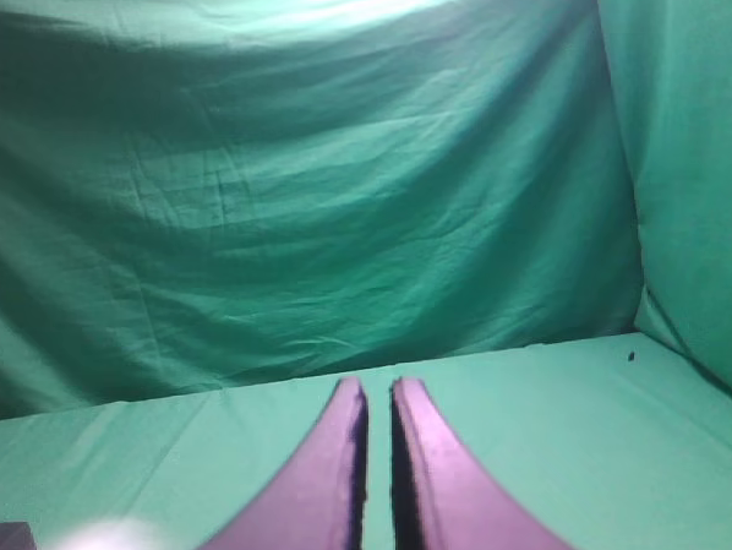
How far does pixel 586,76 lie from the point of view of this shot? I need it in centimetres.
about 63.0 centimetres
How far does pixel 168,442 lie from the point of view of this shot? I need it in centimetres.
about 66.4 centimetres
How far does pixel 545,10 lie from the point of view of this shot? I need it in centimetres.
about 60.1 centimetres
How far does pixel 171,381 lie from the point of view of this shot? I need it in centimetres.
about 79.8 centimetres
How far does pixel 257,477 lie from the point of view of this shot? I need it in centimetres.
about 56.0 centimetres
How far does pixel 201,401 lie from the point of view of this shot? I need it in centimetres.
about 75.4 centimetres
